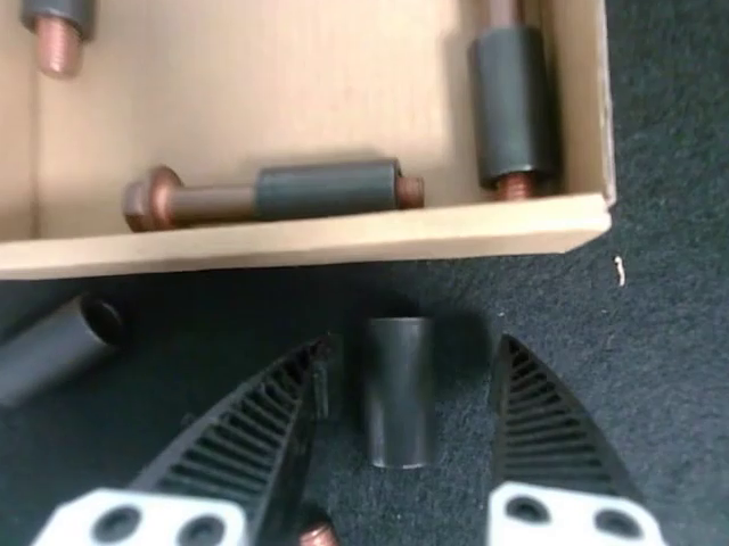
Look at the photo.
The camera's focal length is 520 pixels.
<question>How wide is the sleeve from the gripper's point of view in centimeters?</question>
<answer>1.8 cm</answer>
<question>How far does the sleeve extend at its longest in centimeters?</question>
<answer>3.8 cm</answer>
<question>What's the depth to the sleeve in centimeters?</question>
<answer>12.9 cm</answer>
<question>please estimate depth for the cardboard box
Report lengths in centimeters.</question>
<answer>10.1 cm</answer>
